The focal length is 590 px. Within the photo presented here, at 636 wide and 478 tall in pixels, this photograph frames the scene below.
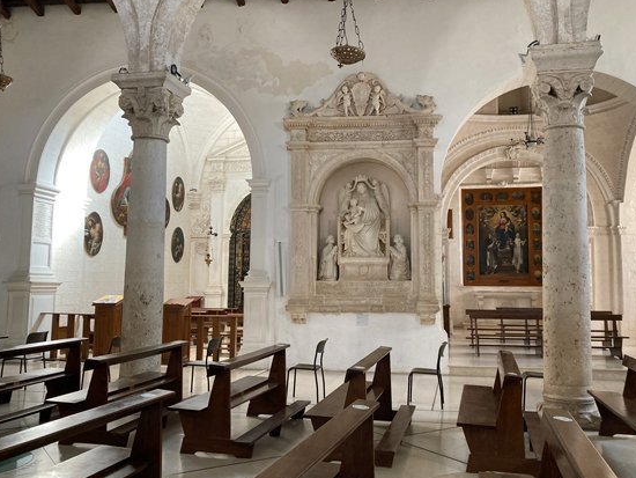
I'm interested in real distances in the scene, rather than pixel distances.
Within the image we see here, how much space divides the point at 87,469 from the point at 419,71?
808 cm

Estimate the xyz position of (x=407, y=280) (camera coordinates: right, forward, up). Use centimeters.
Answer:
(144, 942, -67)

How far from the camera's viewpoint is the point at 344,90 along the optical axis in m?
9.59

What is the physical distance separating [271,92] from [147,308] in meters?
4.89

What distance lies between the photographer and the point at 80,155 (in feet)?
38.0

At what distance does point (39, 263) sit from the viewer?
35.1 feet

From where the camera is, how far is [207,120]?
16.6 m

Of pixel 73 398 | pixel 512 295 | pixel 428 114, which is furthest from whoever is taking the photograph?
pixel 512 295

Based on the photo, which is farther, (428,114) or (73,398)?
(428,114)

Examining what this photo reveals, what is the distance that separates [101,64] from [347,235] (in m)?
5.32

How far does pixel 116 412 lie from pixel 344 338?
21.4 feet

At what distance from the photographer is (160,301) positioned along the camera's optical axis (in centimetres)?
657

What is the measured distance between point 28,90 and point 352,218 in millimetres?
6330

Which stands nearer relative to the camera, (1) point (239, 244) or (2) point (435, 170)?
(2) point (435, 170)

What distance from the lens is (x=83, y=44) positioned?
10.6 meters

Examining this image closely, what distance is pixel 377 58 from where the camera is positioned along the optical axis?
9.64 meters

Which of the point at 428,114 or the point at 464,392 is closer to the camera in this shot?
the point at 464,392

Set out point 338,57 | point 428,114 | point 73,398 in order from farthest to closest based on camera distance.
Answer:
point 428,114 → point 338,57 → point 73,398

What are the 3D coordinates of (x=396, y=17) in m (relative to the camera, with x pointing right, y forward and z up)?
(1.29, 9.64, 3.66)

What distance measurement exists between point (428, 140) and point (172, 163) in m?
8.80

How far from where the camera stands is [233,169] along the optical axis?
56.7 feet

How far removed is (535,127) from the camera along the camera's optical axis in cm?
1320

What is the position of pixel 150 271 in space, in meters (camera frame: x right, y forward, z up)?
(-1.83, 6.49, -0.35)
